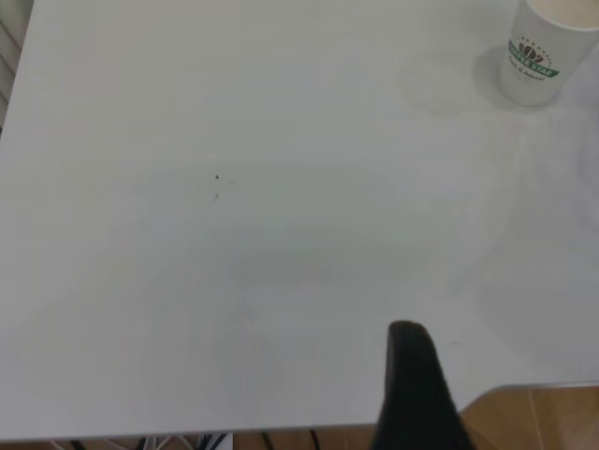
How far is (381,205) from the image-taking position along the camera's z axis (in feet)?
1.78

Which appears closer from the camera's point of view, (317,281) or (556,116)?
(317,281)

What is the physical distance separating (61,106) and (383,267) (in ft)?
1.20

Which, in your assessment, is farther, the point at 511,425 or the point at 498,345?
the point at 511,425

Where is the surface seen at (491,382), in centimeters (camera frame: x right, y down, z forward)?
(15.1, 12.2, 47.0)

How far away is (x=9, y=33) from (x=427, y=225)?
1.676 ft

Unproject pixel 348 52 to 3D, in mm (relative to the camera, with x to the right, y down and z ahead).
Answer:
(46, -194, 623)

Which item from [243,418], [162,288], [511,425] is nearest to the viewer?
[243,418]

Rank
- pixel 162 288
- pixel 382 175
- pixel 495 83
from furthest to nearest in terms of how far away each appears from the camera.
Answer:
pixel 495 83 > pixel 382 175 > pixel 162 288

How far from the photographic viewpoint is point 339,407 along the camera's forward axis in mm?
461

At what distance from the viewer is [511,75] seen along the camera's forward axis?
570 millimetres

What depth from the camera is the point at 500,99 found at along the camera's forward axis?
594 mm

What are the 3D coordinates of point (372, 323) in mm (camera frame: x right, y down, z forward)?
(57, 79, 491)

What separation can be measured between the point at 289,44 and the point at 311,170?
16.2 cm

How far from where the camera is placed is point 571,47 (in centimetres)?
49.9

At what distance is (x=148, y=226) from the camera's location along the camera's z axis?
533 millimetres

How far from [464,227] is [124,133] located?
344mm

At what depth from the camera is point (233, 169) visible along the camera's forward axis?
0.56m

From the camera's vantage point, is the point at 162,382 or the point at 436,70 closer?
the point at 162,382

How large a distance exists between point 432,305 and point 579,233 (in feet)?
0.51

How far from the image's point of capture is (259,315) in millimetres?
495

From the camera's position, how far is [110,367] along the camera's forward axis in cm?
47.6

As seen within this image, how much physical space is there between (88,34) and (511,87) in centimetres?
45.4
